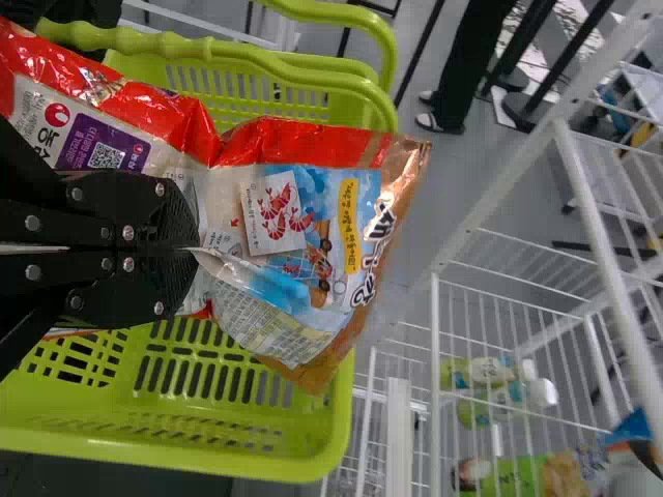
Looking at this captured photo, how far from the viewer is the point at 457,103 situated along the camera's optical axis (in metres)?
1.90

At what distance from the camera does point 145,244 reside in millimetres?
136

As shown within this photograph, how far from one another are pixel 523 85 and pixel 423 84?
69.5 cm

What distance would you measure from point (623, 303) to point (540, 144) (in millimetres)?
210

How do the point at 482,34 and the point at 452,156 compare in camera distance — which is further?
the point at 452,156

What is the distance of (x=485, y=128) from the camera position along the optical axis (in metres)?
2.15

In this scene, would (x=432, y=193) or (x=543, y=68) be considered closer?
(x=432, y=193)

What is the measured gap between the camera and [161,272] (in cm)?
14.4

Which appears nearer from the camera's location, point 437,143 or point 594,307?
point 594,307

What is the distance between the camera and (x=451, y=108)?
6.341 ft

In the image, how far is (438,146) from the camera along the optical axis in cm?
195.8

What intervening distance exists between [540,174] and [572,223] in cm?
31.0

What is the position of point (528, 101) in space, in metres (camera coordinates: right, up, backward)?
(1.091, 0.819, -2.296)

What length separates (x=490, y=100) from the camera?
2335 mm

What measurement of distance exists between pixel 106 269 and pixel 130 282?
12mm

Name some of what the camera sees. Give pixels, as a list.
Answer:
- Saewookkang (352, 228)

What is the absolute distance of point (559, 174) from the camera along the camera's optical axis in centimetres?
206.5

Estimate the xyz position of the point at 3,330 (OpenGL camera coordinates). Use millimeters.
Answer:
(-79, -20, -96)
